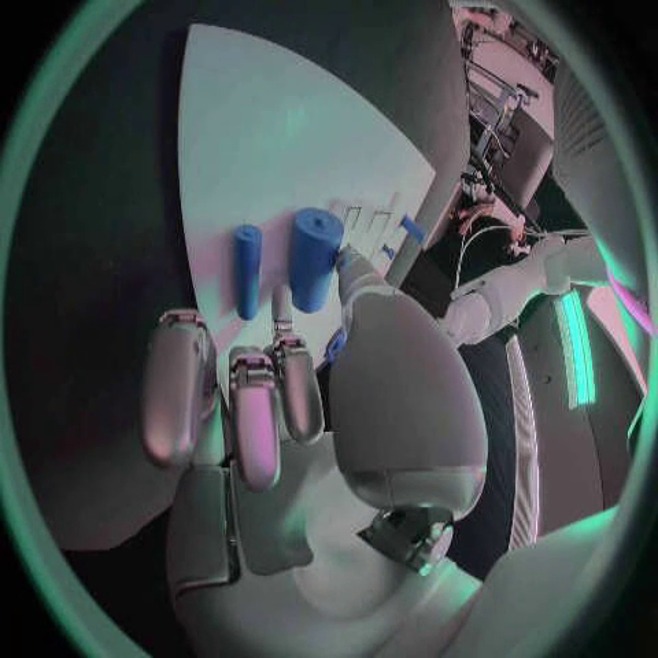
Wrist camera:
If I'm looking through this camera, how far away is the point at (x=220, y=299) (mm)? Roughly is fine. Leave out the unit.
Answer:
108
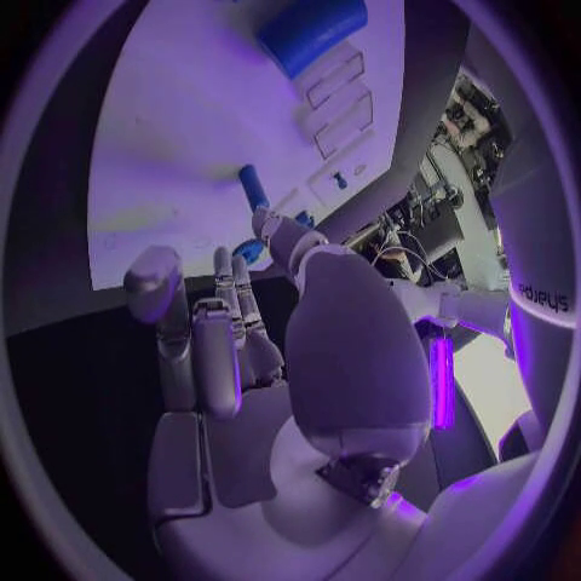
If I'm looking through this camera, how far away is the point at (x=426, y=218) (mm)? Roughly is fine. Leave out the unit.
Answer:
1112
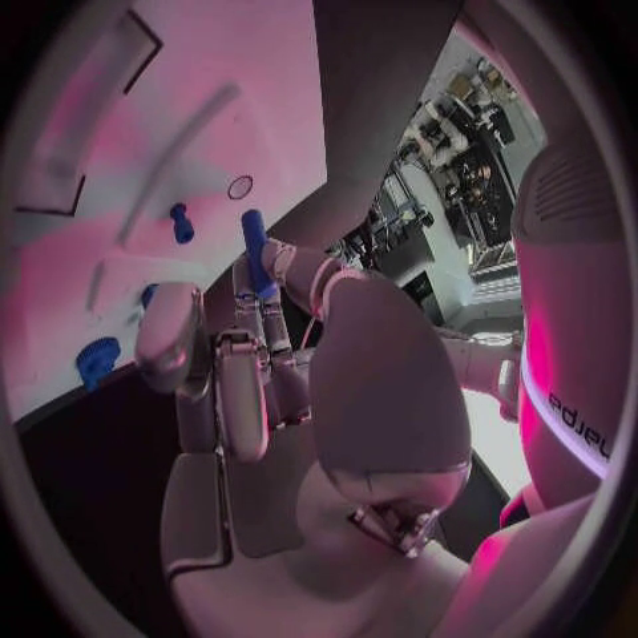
If I'm looking through this camera, how far away is the point at (x=213, y=209) (mm)? Roughly is fine. Leave out the unit.
Answer:
124
